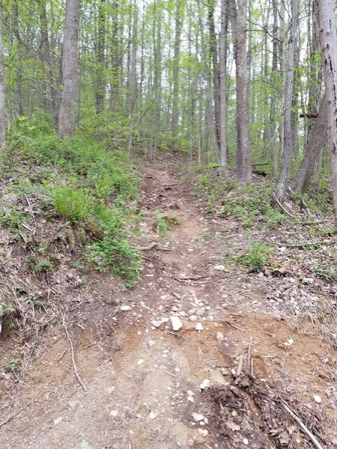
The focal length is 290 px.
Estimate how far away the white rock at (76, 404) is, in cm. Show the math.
Endpoints: (68, 404), (82, 403)
Physical span ≈ 12.1 cm
Apparent span = sqrt((82 - 68)^2 + (404 - 403)^2) = 14 px
Depth = focal length * physical span / apparent span = 290 * 12.1 / 14 = 250.6 cm
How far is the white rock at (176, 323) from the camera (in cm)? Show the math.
Endpoints: (174, 316), (178, 331)
Physical span ≈ 18.6 cm
Apparent span = sqrt((178 - 174)^2 + (331 - 316)^2) = 16 px
Depth = focal length * physical span / apparent span = 290 * 18.6 / 16 = 337.1 cm
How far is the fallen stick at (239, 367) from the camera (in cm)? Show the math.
Endpoints: (241, 355), (236, 382)
Physical span ≈ 29.0 cm
Apparent span = sqrt((241 - 236)^2 + (382 - 355)^2) = 27 px
Depth = focal length * physical span / apparent span = 290 * 29.0 / 27 = 311.5 cm
